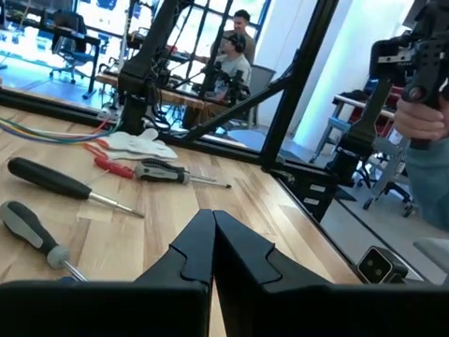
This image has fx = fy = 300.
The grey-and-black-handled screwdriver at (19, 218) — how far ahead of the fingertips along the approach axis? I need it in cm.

18.8

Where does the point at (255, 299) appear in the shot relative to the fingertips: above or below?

below

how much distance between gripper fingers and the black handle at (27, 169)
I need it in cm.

36.9

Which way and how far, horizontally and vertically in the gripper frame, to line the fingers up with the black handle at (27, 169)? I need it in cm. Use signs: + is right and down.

(-22.1, 7.9)

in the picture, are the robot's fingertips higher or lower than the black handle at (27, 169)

lower

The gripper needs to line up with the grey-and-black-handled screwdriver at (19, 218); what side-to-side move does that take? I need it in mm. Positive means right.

-186

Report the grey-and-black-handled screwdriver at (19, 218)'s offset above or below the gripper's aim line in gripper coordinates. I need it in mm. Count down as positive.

100

